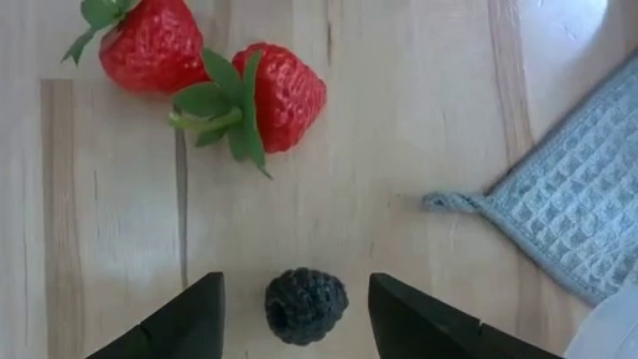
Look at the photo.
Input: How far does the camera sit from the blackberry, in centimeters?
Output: 11.9 cm
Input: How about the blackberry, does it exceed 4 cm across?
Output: No
